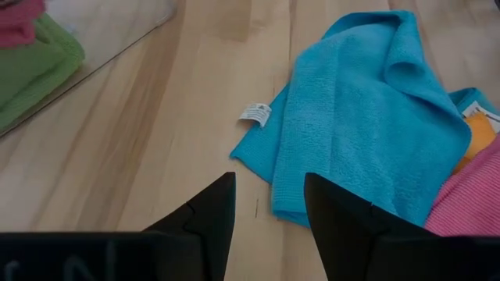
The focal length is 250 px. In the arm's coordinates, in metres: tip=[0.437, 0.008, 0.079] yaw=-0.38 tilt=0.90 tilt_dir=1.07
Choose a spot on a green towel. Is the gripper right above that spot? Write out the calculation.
Green towel: at (35, 66)
Going straight down, the gripper lands at: (249, 228)
Gap right in the picture ≈ -0.157 m
Gap up in the picture ≈ 0.094 m
Picture right, in the arm's axes = (cos(yaw), sin(yaw)) = (cos(-0.38), sin(-0.38)) = (0.929, -0.371)
Picture up, in the arm's axes = (-sin(yaw), cos(yaw)) = (0.371, 0.929)
Move = gap right · picture right + gap up · picture up = -0.157 · (0.929, -0.371) + 0.094 · (0.371, 0.929) = (-0.111, 0.146) m
New position = tip + move = (0.437, 0.008) + (-0.111, 0.146) = (0.326, 0.154) m
Distance to move = √((-0.111)² + 0.146²) = 0.183 m
Lined up (within 0.02 m)? 0.183 ≥ 0.02, so no
